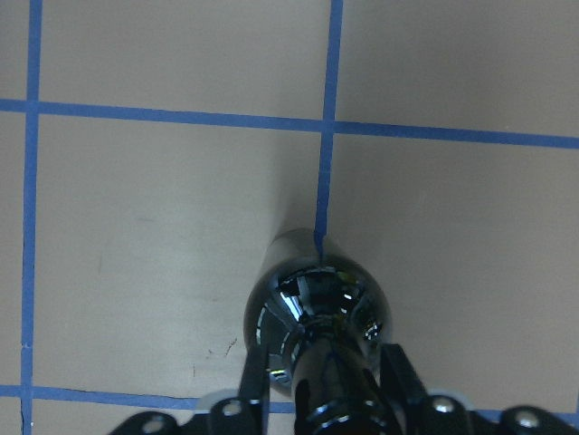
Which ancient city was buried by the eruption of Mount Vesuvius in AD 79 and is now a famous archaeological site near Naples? The city was Pompeii.
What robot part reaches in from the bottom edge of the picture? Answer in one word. Gripper
farther from camera: the point at pixel (317, 304) or the spot at (370, 98)? Use a full sentence. Of the point at pixel (317, 304) and the spot at (370, 98), the one with the larger depth is the spot at (370, 98).
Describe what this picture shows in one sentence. A robot's gripper is positioned around a glossy black, rounded object on a pale surface marked with a grid of blue lines.
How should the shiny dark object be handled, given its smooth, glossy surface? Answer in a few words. Grip gently but firmly
How long would a straight line from the point at pixel (317, 304) to the spot at (479, 320) be? Measure in m. Use a full sentence. As the crow flies, the point at pixel (317, 304) to the spot at (479, 320) is 0.238 meters.
